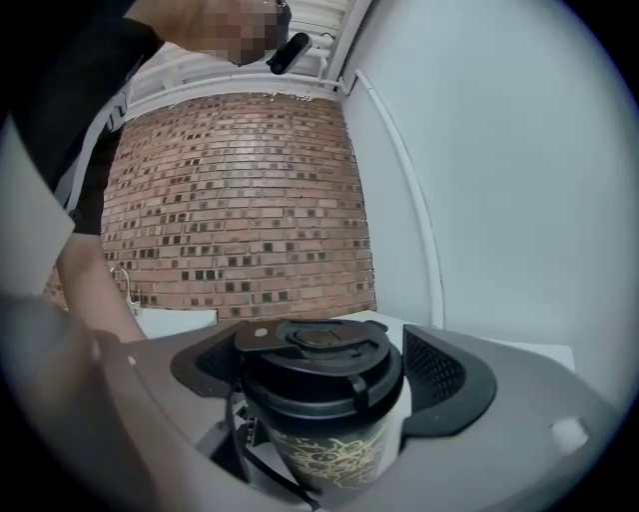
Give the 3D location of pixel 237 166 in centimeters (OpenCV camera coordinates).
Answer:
(-49.4, -48.6, 72.1)

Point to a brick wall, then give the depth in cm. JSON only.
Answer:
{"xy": [241, 200], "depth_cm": 70.5}

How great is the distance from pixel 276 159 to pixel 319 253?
2.001 ft

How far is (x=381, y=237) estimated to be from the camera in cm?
75.6

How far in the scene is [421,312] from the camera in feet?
1.693

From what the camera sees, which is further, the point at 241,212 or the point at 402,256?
the point at 241,212

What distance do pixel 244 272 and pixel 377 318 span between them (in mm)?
654

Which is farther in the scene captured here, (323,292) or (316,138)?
(316,138)

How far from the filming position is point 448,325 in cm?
40.0

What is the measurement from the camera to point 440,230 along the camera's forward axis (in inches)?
17.29

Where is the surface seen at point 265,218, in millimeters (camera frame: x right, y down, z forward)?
(-299, -171, 727)

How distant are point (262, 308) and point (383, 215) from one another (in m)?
0.753

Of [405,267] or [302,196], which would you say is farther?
[302,196]

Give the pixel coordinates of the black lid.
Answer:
(317, 345)

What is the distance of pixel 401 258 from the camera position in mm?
629

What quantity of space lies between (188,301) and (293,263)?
560mm

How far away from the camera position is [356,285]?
2.642 feet

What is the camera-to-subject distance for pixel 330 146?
2.976 feet

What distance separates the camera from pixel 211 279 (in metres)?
0.614
